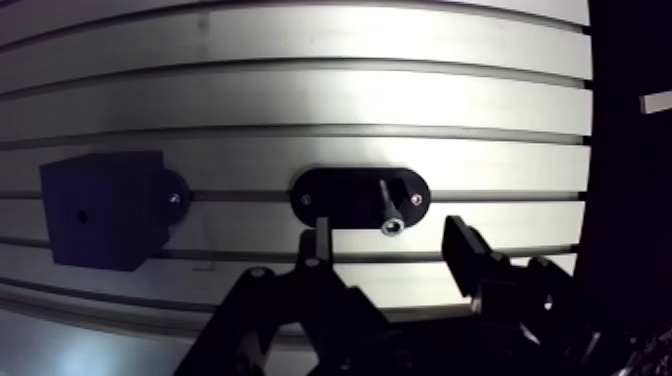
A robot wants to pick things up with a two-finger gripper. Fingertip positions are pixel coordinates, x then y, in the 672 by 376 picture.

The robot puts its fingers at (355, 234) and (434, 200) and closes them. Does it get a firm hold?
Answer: Yes

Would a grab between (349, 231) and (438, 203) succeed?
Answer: Yes

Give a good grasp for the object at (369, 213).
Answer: [[379, 250], [387, 162]]

